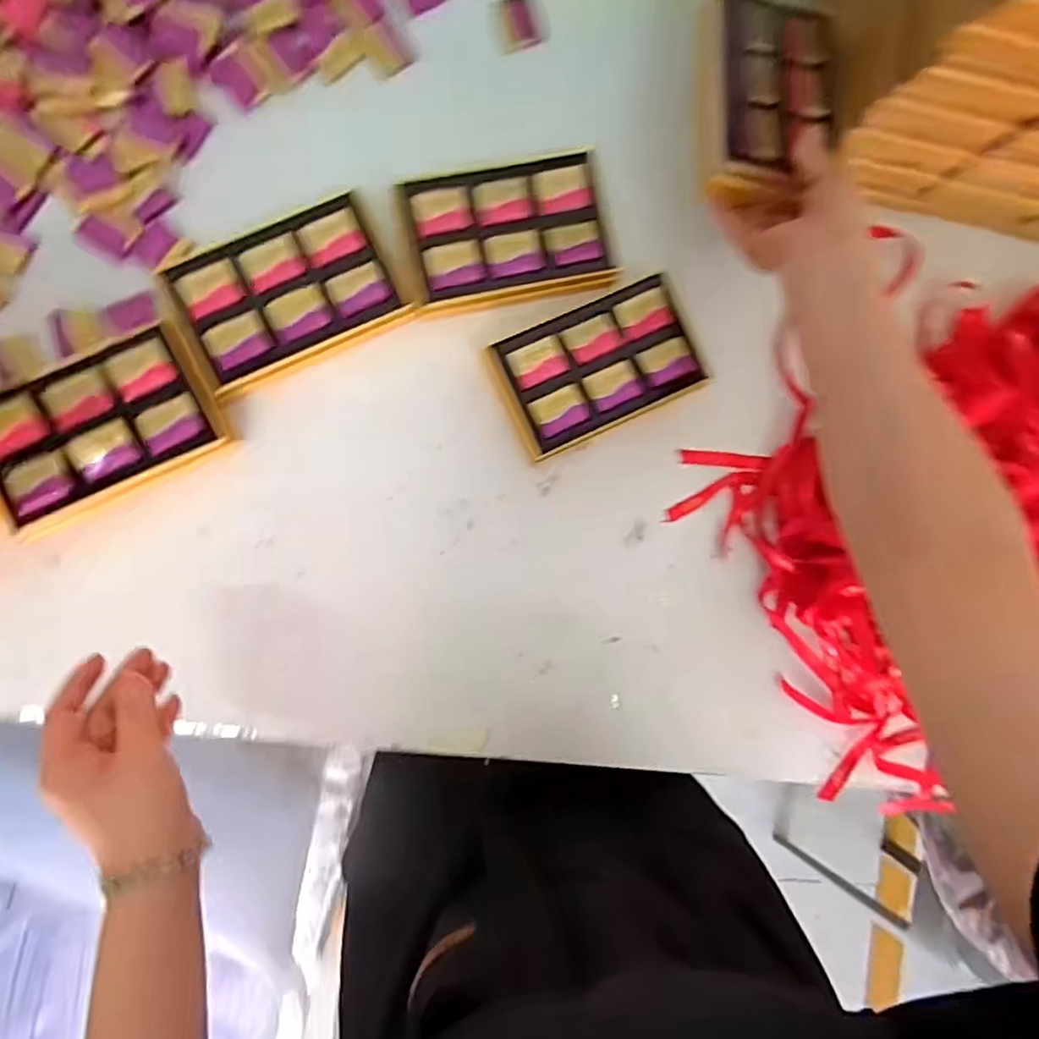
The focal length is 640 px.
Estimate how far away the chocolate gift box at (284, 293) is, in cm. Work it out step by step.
Opposite edges: (187, 335), (380, 249)
Actual size ≈ 16.1 cm
Size in pixels = sqrt((380 - 187)^2 + (335 - 249)^2) = 211 px
Distance from the camera = focal length * actual size / size in pixels = 640 * 16.1 / 211 = 48.8 cm
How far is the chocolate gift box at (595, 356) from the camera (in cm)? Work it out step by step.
Opposite edges: (508, 406), (687, 327)
Actual size ≈ 16.1 cm
Size in pixels = sqrt((687 - 508)^2 + (406 - 327)^2) = 196 px
Distance from the camera = focal length * actual size / size in pixels = 640 * 16.1 / 196 = 52.6 cm
